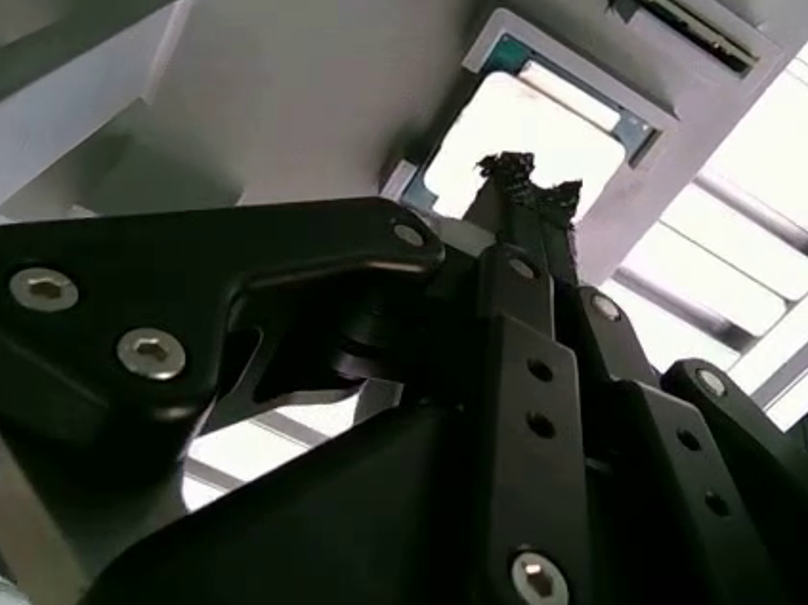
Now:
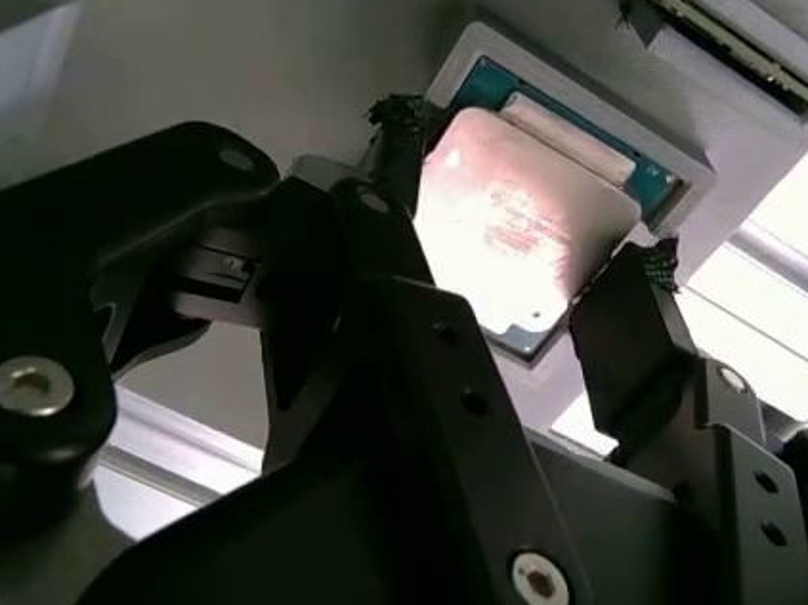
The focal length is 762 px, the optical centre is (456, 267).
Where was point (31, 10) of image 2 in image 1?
[162, 0]
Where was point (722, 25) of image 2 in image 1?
[681, 7]
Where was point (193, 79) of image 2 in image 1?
[280, 54]
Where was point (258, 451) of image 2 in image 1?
hidden
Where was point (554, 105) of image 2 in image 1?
[559, 70]
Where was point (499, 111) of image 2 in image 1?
[518, 75]
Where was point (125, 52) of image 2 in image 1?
[227, 33]
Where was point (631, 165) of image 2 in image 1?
[616, 116]
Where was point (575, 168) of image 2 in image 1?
[576, 119]
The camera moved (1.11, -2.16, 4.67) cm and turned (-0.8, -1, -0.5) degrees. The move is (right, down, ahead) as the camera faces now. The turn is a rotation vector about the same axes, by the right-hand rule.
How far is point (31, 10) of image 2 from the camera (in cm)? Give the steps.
Same point in image 1: (162, 0)
Lens distortion: small
Without the rotation = (162, 0) rotated by (0.8, 1, 0.5) degrees = (178, -13)
Disparity in x = 178 - 31 = 147 px
Pixels from centre = 178 - 456 = -278 px
Depth = (focal length × move right - pixels from centre × move ahead) / disparity = (762 × 1.11 - (-278) × 4.67) / 147 = (845.82 - (-1298.26)) / 147 = 2144.08 / 147 = 14.6 cm
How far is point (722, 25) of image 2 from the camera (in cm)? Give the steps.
Same point in image 1: (681, 7)
Lens distortion: small
Without the rotation = (681, 7) rotated by (0.8, 1, 0.5) degrees = (699, -4)
Disparity in y = -4 - 25 = -29 px
Pixels from centre = -4 - 267 = -271 px
Depth = (focal length × move down - pixels from centre × move ahead) / disparity = (762 × (-2.16) - (-271) × 4.67) / (-29) = (-1645.92 - (-1265.57)) / (-29) = -380.35 / (-29) = 13.1 cm
